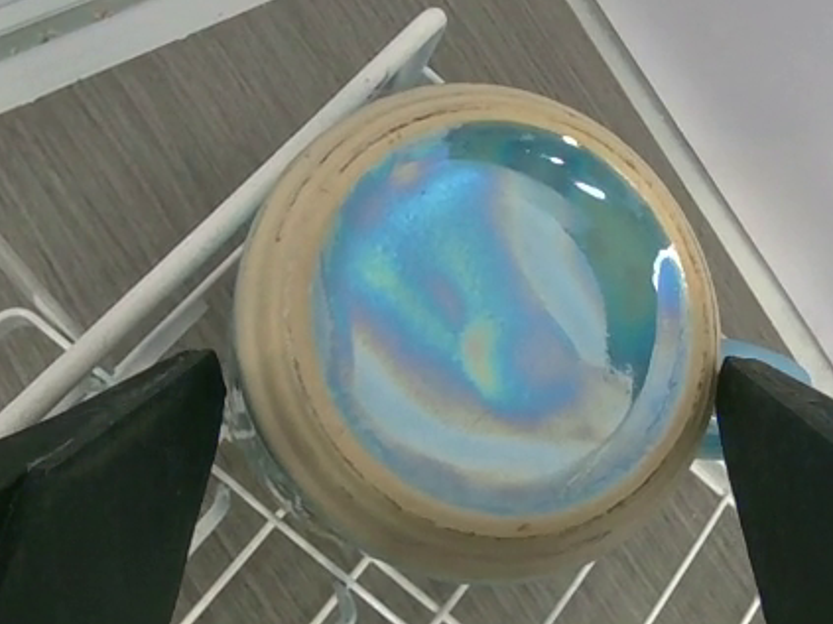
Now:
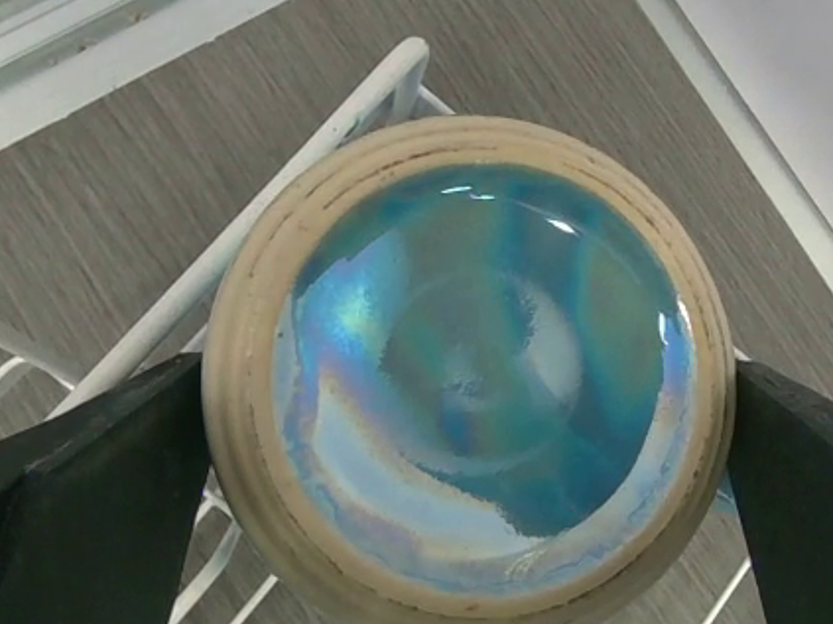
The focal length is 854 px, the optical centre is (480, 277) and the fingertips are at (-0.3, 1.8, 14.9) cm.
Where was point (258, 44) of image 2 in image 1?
[230, 44]
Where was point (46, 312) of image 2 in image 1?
[4, 294]
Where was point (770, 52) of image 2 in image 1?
[707, 84]
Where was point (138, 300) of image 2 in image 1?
[101, 286]
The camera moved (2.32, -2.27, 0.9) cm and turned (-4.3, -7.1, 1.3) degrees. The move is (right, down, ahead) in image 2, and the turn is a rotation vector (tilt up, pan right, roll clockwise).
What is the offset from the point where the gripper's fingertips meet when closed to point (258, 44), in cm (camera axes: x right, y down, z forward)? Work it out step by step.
In image 1: (230, 44)
Lens distortion: small
Corrected for the turn = (230, 44) rotated by (4.3, 7.1, -1.3) degrees = (331, -14)
Parallax in x = 331 - 258 = 73 px
Pixels from centre = 331 - 480 = -149 px
Depth = (focal length * move right - pixels from centre * move ahead) / parallax = (854 * 2.32 - (-149) * 0.9) / 73 = (1981.28 - (-134.1)) / 73 = 2115.38 / 73 = 29.0 cm
Right of the camera = (x - centre x) * depth / focal length = (258 - 480) * 29.0 / 854 = -7.5 cm
Down from the camera = (y - centre y) * depth / focal length = (44 - 277) * 29.0 / 854 = -7.9 cm
Offset = (right, down, depth) - fingertips = (-7.5, -7.9, 29.0) - (-0.3, 1.8, 14.9) = (-7.2, -9.7, 14.1) cm
If I closed now, would that point be between the fingertips? no
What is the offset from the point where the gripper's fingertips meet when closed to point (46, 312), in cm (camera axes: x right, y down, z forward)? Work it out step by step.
In image 1: (4, 294)
Lens distortion: small
Corrected for the turn = (4, 294) rotated by (4.3, 7.1, -1.3) degrees = (134, 240)
Parallax in x = 134 - 46 = 88 px
Pixels from centre = 134 - 480 = -346 px
Depth = (focal length * move right - pixels from centre * move ahead) / parallax = (854 * 2.32 - (-346) * 0.9) / 88 = (1981.28 - (-311.4)) / 88 = 2292.68 / 88 = 26.1 cm
Right of the camera = (x - centre x) * depth / focal length = (46 - 480) * 26.1 / 854 = -13.3 cm
Down from the camera = (y - centre y) * depth / focal length = (312 - 277) * 26.1 / 854 = 1.1 cm
Offset = (right, down, depth) - fingertips = (-13.3, 1.1, 26.1) - (-0.3, 1.8, 14.9) = (-13.0, -0.7, 11.2) cm
If I closed now, would that point be between the fingertips? no
